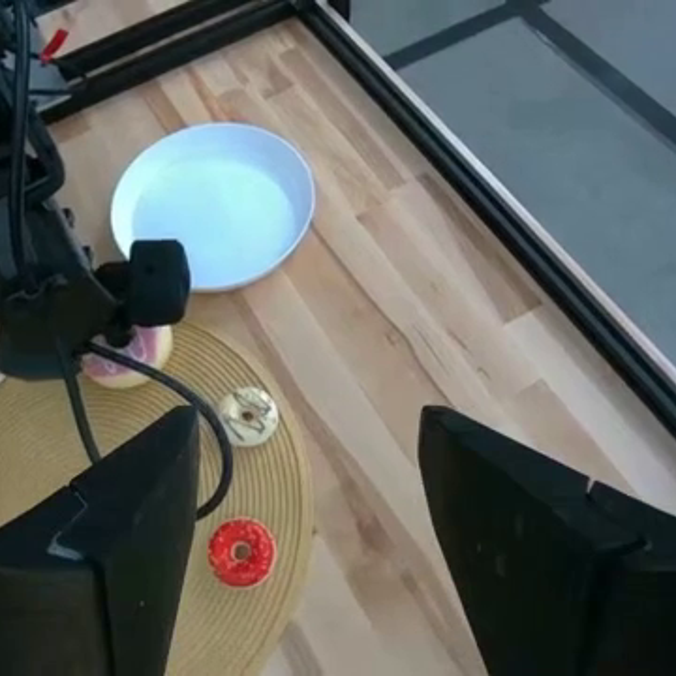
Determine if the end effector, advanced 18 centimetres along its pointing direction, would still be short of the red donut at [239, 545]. Yep
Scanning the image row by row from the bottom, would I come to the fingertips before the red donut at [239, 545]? Nope.
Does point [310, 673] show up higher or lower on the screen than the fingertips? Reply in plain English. In the photo, point [310, 673] appears lower than the fingertips.
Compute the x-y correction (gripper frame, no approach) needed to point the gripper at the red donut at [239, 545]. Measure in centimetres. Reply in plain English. In the gripper's frame, pointing the fingers straight at the red donut at [239, 545] calls for a shift of 2.9 centimetres left and 24.5 centimetres down.
